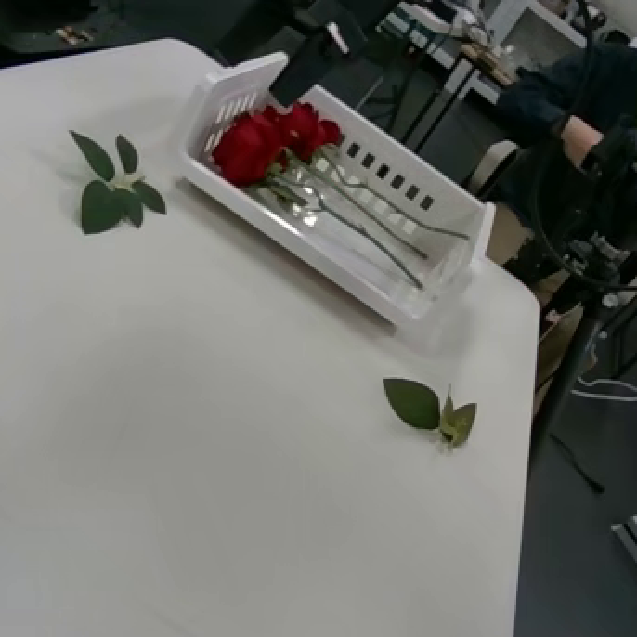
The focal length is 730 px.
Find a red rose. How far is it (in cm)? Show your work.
Position in the image: (249, 149)
Endpoints: (231, 125), (271, 166)
Size in pixels = √((271 − 231)² + (166 − 125)²) = 57 px
Physical size ≈ 7.0 cm
Depth = focal length × physical size ÷ size in pixels = 730 × 7.0 ÷ 57 = 89.6 cm
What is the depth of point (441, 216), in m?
1.023
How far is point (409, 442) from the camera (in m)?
0.718
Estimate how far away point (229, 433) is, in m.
0.592
